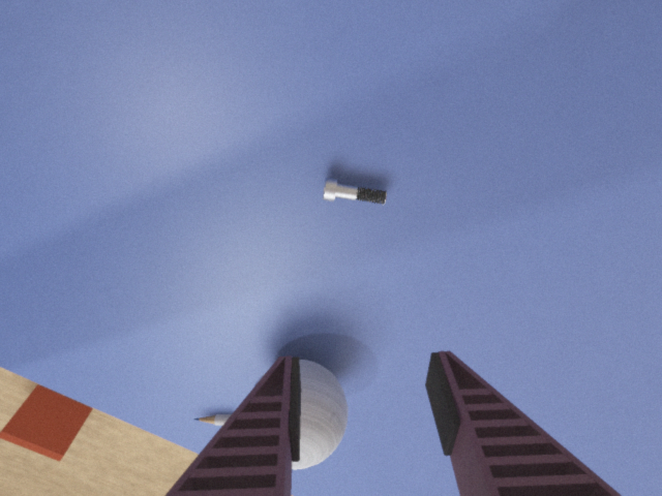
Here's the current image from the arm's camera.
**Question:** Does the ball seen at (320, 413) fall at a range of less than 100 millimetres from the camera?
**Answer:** Nope

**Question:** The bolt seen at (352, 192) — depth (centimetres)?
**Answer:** Roughly 21.5 centimetres from the viewpoint.

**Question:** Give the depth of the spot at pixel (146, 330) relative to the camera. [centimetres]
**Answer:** The camera is 29.1 centimetres from the spot at pixel (146, 330).

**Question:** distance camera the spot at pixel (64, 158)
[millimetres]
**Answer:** About 225 millimetres.

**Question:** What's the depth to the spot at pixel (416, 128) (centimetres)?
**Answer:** That's 20.5 centimetres.

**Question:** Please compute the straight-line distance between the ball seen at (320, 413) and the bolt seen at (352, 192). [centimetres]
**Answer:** approx 13.2 centimetres

